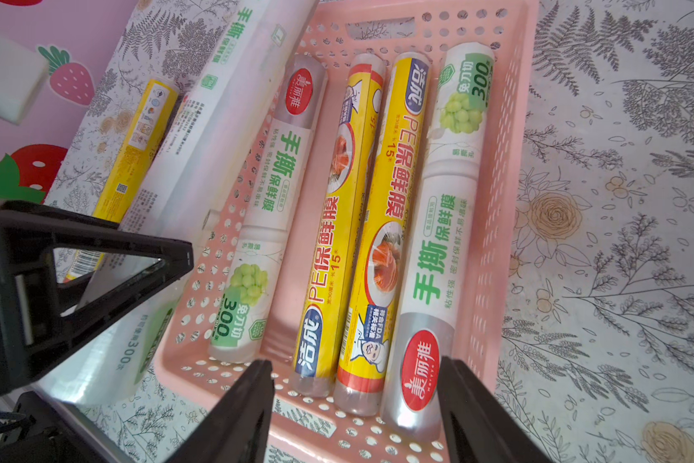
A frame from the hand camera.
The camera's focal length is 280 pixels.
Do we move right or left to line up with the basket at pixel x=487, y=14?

right

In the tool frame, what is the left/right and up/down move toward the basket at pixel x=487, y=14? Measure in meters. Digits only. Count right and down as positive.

0.109, -0.125

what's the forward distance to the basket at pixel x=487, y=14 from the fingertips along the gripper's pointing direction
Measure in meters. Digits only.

0.216

